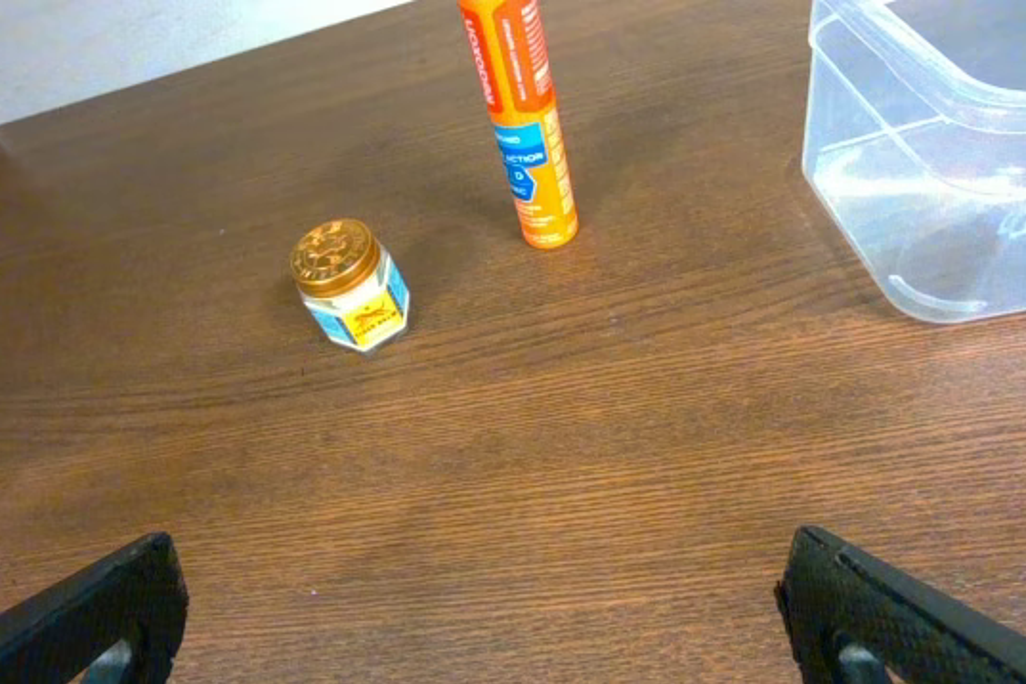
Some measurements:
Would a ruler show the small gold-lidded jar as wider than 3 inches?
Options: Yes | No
No
